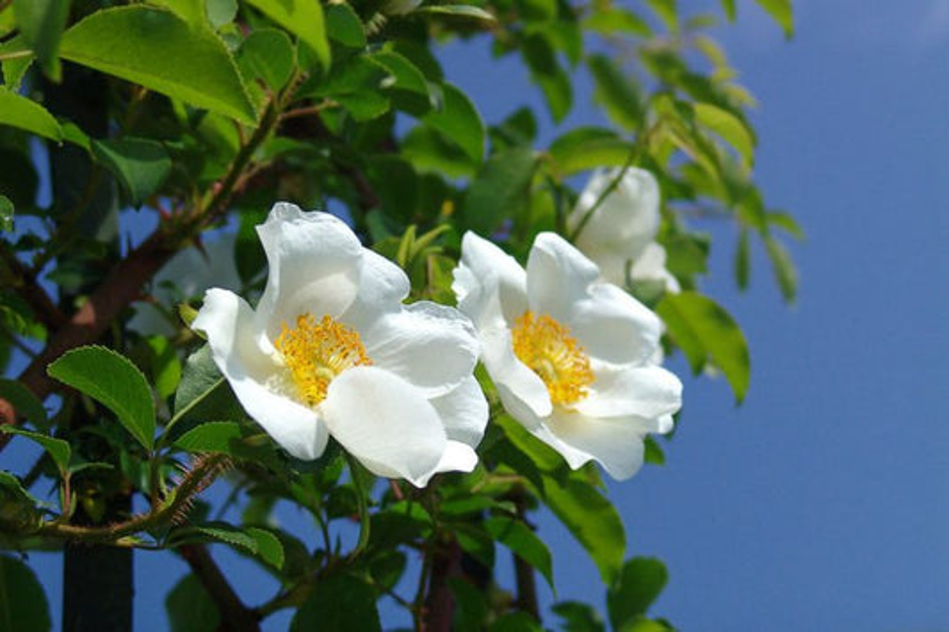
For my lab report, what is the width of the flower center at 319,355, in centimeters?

2.1cm

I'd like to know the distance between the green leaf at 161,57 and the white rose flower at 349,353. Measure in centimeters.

9.3cm

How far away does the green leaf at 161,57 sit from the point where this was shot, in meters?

0.460m

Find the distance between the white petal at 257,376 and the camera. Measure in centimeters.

47.1cm

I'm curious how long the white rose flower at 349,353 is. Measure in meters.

0.081m

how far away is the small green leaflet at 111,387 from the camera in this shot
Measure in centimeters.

46.5cm

